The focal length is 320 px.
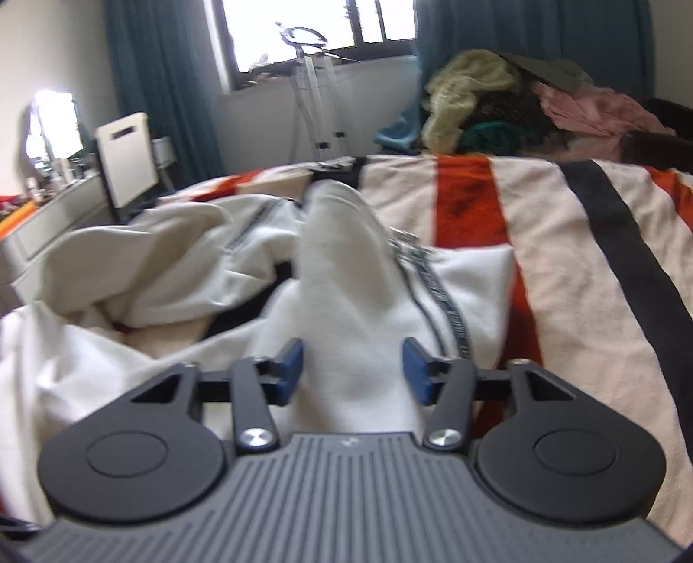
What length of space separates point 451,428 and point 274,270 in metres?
0.289

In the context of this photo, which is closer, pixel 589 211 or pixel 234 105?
pixel 589 211

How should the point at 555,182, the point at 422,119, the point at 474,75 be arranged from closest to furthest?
the point at 555,182
the point at 474,75
the point at 422,119

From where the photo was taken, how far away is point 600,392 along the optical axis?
16.5 centimetres

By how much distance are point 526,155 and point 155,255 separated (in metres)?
1.128

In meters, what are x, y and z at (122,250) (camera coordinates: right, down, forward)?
(-0.240, -0.020, 0.275)

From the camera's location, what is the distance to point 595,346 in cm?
19.8

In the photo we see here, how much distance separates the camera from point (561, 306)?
0.786ft

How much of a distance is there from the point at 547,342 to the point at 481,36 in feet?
4.865

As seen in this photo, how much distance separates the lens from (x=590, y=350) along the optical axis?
7.74 inches

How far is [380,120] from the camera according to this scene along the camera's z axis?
1.451 meters

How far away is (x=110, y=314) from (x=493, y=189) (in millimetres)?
511

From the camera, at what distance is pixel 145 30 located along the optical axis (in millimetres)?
1186

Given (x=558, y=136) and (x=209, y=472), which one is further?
(x=558, y=136)

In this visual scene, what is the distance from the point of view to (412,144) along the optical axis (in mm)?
1218

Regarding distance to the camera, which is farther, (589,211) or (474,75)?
(474,75)

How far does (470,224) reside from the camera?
0.369 m

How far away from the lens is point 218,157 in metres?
1.663

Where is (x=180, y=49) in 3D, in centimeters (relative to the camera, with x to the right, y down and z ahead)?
(-94.6, -120.9, 127.8)

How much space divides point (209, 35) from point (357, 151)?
1.104 m

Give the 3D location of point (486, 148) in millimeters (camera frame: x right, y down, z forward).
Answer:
(460, -418, 1000)

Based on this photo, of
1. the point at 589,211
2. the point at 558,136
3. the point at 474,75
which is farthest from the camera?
the point at 474,75

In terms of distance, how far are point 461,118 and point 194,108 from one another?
1385mm
